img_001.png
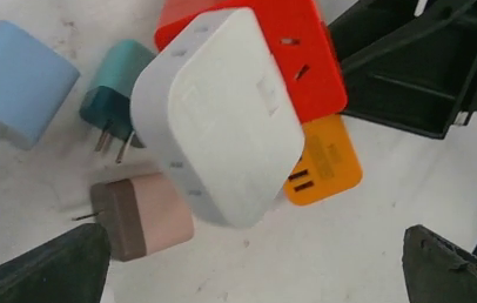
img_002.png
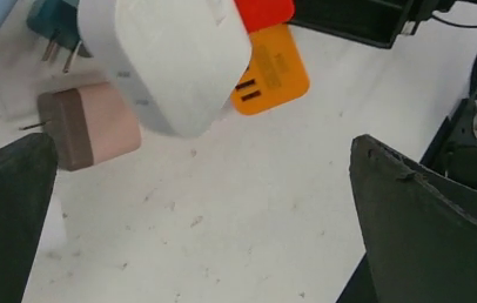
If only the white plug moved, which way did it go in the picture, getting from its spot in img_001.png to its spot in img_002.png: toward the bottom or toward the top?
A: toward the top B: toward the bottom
A
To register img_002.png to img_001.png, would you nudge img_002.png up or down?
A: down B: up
A
